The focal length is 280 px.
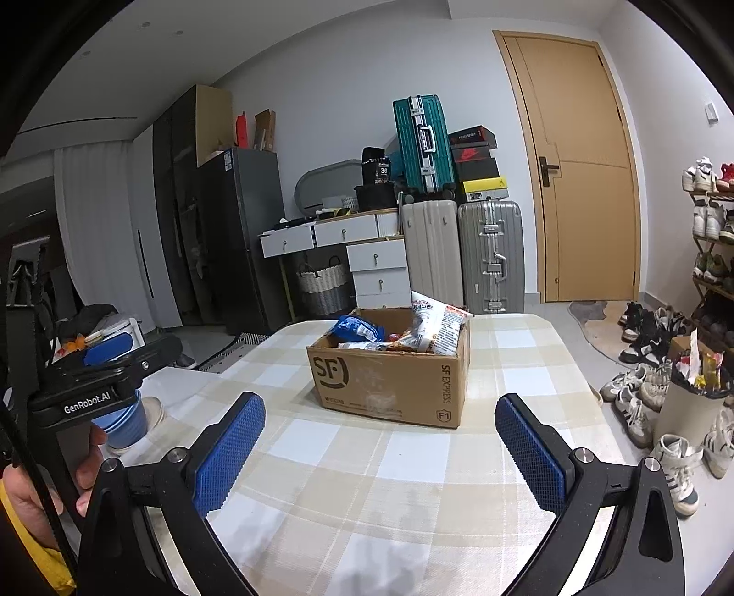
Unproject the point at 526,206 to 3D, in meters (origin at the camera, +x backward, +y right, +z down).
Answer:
(-1.779, 1.083, -0.835)

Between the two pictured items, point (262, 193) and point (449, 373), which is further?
point (262, 193)

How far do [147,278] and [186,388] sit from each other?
3.052 metres

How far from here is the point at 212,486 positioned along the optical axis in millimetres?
60

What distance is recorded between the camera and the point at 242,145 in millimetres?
1954

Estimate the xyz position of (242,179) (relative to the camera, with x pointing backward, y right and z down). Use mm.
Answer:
(-1811, -1076, -1090)

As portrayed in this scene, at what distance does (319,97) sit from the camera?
185.8cm

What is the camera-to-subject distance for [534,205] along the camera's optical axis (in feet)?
5.761

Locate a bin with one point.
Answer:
[688, 403]

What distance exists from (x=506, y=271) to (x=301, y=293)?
150.8 cm

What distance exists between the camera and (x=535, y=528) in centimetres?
16.4

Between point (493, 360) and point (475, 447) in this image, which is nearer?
point (475, 447)

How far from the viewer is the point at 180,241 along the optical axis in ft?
7.503

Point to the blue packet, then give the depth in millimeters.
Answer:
(357, 328), 383 millimeters

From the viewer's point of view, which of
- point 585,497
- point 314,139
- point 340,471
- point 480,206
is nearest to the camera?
point 585,497

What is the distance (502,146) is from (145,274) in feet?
12.996

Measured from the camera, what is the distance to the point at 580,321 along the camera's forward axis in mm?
1542

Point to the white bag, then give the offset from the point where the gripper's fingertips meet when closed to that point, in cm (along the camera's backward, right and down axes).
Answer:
[436, 328], offset (-16.7, 5.7, -2.7)

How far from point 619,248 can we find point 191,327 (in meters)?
4.389

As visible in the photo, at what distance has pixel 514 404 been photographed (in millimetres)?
92
